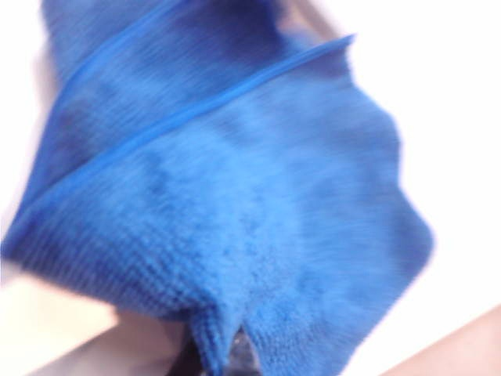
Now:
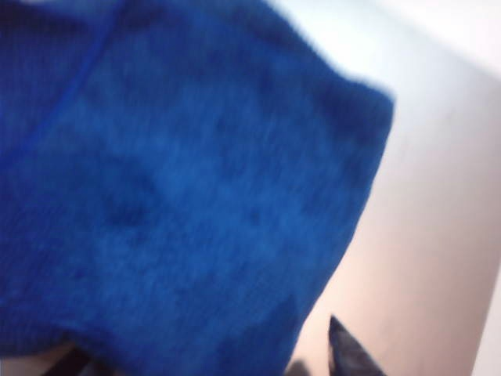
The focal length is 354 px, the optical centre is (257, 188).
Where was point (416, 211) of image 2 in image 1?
out of view
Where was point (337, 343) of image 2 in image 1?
on the gripper
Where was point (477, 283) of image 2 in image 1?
out of view
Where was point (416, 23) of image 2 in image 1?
out of view
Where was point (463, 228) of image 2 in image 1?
out of view
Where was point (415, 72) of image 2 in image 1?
out of view
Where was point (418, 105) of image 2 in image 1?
out of view
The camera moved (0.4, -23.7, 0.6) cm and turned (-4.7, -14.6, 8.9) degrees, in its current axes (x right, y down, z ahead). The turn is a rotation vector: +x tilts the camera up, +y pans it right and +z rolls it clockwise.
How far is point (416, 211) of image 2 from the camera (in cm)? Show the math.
Match in image 1: out of view, so can't triangulate
Depth ≈ 17.3 cm
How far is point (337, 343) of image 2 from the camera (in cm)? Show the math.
Match in image 1: it moves with the camera, so can't triangulate
Depth ≈ 8.9 cm
